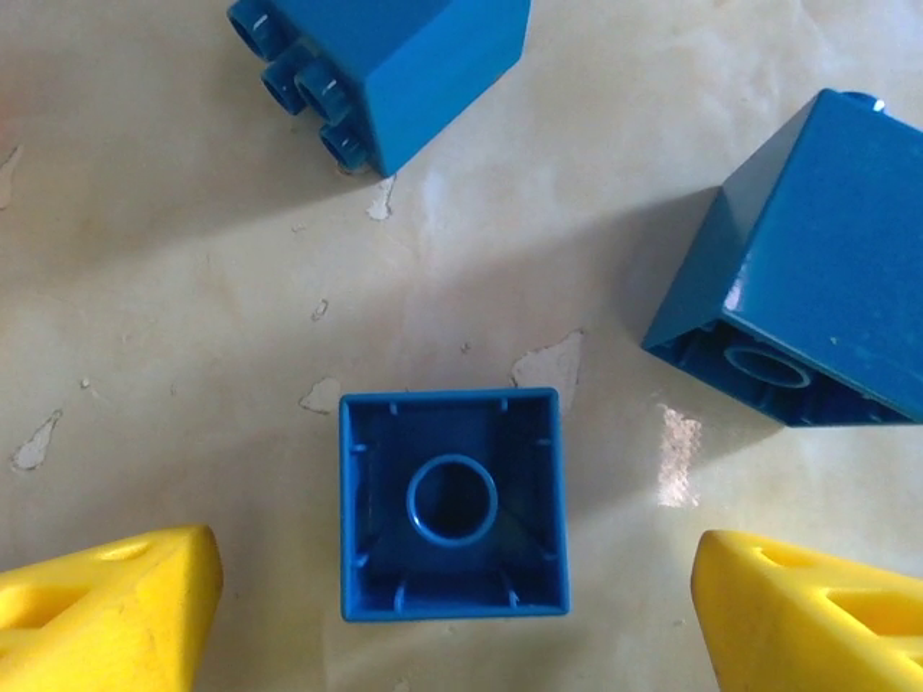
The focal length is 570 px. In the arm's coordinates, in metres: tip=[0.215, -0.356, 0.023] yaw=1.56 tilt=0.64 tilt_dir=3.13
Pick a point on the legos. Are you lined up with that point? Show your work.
Legos: at (453, 502)
Spot straight below the gripper: (456, 557)
Error right in the image ≈ 0.000 m
Error up in the image ≈ 0.009 m
Image right, in the arm's axes = (cos(yaw), sin(yaw)) = (cos(1.56), sin(1.56)) = (0.011, 1.000)
Image up, in the arm's axes = (-sin(yaw), cos(yaw)) = (-1.000, 0.011)
Move = error right * image right + error up * image up = 0.000 * (0.011, 1.000) + 0.009 * (-1.000, 0.011) = (-0.009, 0.000) m
Target = tip + move = (0.215, -0.356) + (-0.009, 0.000) = (0.206, -0.356) m
Distance to move = sqrt((-0.009)^2 + 0.000^2) = 0.009 m
Lined up (within 0.02 m)? 0.009 < 0.02, so yes
